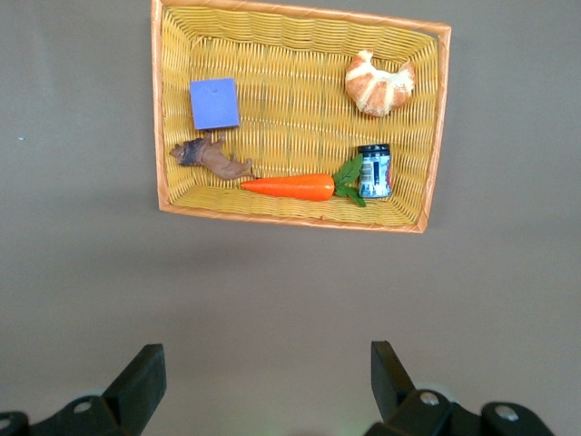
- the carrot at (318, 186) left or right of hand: Right
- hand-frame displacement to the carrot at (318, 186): 2.1 inches right, then 2.6 inches up, then 14.7 inches forward
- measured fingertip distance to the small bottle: 15.6 inches
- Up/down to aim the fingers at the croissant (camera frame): Up
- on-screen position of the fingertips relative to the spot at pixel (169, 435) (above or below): Above
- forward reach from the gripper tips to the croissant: 13.8 inches
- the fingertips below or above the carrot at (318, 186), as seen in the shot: Below
